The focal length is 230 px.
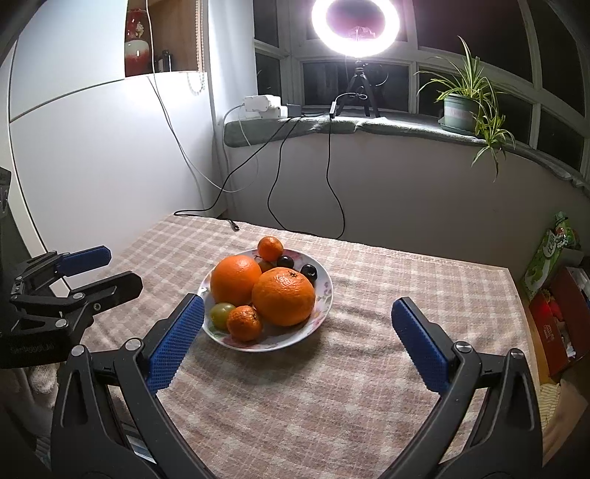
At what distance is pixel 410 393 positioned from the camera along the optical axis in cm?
17.3

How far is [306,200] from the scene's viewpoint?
27.52 inches

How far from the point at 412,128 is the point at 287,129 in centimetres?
33.9

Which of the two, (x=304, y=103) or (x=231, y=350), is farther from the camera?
(x=304, y=103)

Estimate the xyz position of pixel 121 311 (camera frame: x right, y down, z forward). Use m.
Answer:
(-0.286, 0.129, 0.277)

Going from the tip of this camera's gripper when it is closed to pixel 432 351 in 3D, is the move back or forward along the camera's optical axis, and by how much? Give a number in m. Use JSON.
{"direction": "back", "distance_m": 0.064}

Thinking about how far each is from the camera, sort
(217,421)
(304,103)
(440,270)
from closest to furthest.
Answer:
(217,421) → (440,270) → (304,103)

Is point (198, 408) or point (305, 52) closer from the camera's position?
point (198, 408)

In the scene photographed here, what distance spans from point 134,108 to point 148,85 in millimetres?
76

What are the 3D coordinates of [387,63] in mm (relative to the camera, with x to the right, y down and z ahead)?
(511, -950, 940)

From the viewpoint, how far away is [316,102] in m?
1.24

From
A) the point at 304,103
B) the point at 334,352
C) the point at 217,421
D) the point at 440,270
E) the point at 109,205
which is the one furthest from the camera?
the point at 304,103

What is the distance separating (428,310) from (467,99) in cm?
55.3

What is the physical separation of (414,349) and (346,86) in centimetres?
140.2

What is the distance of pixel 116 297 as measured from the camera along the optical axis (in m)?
0.10

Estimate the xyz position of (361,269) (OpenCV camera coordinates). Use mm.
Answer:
(105, 58, 349)

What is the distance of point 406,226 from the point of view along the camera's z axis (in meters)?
0.63

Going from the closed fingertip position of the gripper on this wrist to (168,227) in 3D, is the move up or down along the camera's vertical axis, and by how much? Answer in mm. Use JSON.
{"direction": "up", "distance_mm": 49}

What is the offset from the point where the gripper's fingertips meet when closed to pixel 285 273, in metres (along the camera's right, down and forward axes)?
(-0.013, 0.010, 0.128)

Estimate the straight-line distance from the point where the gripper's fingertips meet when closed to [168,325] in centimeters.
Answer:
7.4

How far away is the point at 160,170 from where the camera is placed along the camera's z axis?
1.715ft

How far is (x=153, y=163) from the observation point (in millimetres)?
493

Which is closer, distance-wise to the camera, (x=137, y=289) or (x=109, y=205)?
(x=137, y=289)

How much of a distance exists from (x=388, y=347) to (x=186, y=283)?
1.040 ft

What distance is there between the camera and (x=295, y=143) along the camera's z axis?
610mm

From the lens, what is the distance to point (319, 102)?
123.1cm

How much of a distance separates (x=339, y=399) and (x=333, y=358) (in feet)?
0.17
